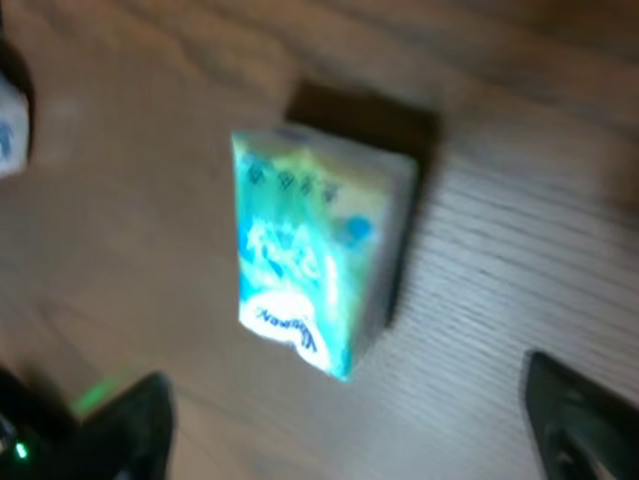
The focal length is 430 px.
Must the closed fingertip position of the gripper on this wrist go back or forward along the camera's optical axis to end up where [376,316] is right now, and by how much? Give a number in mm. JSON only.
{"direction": "forward", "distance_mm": 50}

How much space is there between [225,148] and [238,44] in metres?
0.039

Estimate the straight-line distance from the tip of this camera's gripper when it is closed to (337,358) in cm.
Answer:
4.3

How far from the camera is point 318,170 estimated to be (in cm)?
11.5

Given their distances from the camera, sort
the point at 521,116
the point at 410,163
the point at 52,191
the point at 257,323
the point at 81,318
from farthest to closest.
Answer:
1. the point at 81,318
2. the point at 52,191
3. the point at 257,323
4. the point at 410,163
5. the point at 521,116

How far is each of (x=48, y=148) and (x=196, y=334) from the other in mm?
127

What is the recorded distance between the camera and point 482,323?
5.51 inches

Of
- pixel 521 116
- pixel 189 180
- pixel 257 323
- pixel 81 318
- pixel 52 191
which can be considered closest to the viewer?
pixel 521 116

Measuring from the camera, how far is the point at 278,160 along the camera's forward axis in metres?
0.120

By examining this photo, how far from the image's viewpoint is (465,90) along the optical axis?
0.113 m

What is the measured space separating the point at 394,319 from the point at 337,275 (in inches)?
1.82

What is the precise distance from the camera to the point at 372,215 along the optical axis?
0.372 feet

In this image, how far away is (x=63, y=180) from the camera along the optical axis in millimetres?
241

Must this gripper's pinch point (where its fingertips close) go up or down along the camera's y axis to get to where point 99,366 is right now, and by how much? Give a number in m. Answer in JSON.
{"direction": "down", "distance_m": 0.061}

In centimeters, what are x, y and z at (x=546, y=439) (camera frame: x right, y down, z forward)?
(4.4, 3.9, 8.2)

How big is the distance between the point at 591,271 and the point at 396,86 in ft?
0.245

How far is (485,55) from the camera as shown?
107mm

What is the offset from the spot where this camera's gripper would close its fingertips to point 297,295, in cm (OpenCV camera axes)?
(-1.0, -1.7, 4.0)

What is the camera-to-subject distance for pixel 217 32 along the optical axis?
14.6 centimetres

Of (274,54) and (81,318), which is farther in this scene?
(81,318)

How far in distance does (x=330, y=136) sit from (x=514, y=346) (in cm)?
8.9

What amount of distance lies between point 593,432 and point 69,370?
0.403m

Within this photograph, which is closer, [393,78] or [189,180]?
[393,78]

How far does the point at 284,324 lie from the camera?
144 mm

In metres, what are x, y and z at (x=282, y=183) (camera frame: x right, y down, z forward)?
(-0.010, -0.016, 0.120)

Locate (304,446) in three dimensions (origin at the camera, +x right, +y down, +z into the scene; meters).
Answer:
(-0.008, 0.109, 0.229)

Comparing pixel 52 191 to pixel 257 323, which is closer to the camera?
pixel 257 323
